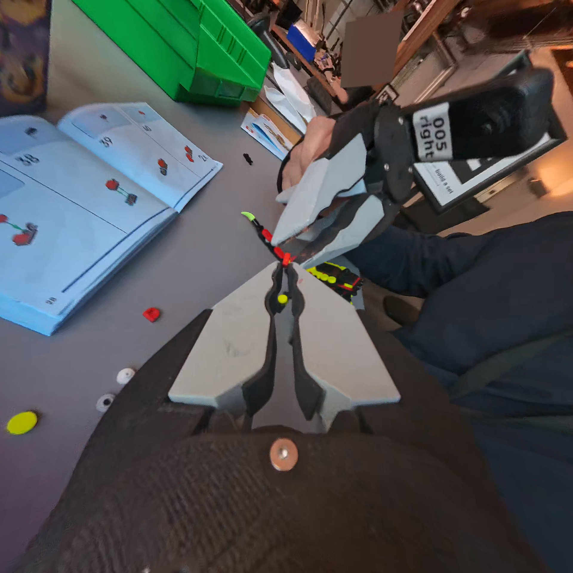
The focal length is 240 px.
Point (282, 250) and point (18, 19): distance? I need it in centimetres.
24.2 centimeters.
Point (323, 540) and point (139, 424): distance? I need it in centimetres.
4.6 centimeters.
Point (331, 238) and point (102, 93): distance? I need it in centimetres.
28.2 centimeters.
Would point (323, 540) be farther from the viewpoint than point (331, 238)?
No.
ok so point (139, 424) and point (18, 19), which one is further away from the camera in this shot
Point (18, 19).
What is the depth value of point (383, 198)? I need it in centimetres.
19.7 centimeters.
